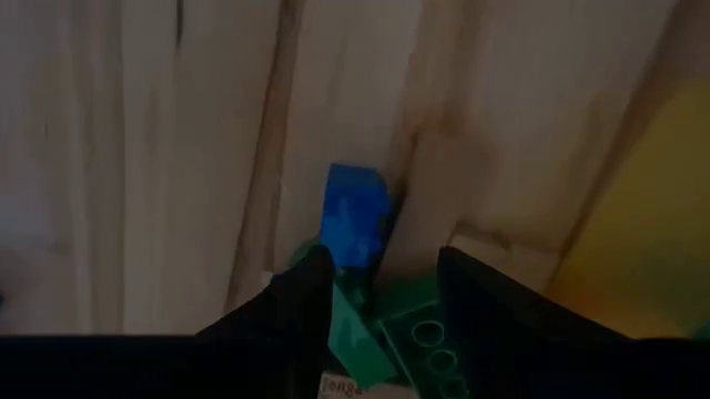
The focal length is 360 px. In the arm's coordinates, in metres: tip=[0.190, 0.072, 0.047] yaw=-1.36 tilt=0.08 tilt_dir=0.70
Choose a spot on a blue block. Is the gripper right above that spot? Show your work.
Blue block: pixel (355, 216)
Going straight down, the gripper lands at: (386, 226)
Gap right in the picture ≈ -0.012 m
Gap up in the picture ≈ 0.006 m
Picture right, in the arm's axes = (cos(yaw), sin(yaw)) = (cos(-1.36), sin(-1.36)) = (0.209, -0.978)
Picture up, in the arm's axes = (-sin(yaw), cos(yaw)) = (0.978, 0.209)
Move = gap right * picture right + gap up * picture up = -0.012 * (0.209, -0.978) + 0.006 * (0.978, 0.209) = (0.003, 0.013) m
Goal = tip + move = (0.190, 0.072) + (0.003, 0.013) = (0.193, 0.085) m
Distance to move = sqrt(0.003^2 + 0.013^2) = 0.013 m
Lined up (within 0.02 m)? 0.013 < 0.02, so yes
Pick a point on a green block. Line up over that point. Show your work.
Green block: pixel (389, 331)
Going straight down, the gripper lands at: (386, 226)
Gap right in the picture ≈ 0.001 m
Gap up in the picture ≈ -0.041 m
Picture right, in the arm's axes = (cos(yaw), sin(yaw)) = (cos(-1.36), sin(-1.36)) = (0.209, -0.978)
Picture up, in the arm's axes = (-sin(yaw), cos(yaw)) = (0.978, 0.209)
Move = gap right * picture right + gap up * picture up = 0.001 * (0.209, -0.978) + (-0.041) * (0.978, 0.209) = (-0.040, -0.010) m
Goal = tip + move = (0.190, 0.072) + (-0.040, -0.010) = (0.150, 0.062) m
Distance to move = sqrt((-0.040)^2 + (-0.010)^2) = 0.041 m
Lined up before the move (within 0.02 m)? 0.041 >= 0.02, so no
